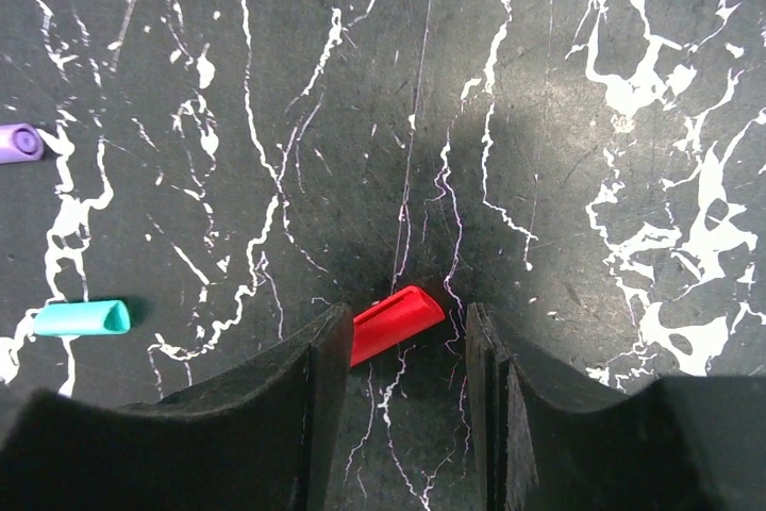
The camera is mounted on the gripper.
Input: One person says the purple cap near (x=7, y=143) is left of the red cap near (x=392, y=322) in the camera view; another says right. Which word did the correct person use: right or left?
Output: left
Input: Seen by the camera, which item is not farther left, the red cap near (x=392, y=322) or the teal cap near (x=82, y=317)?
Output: the red cap
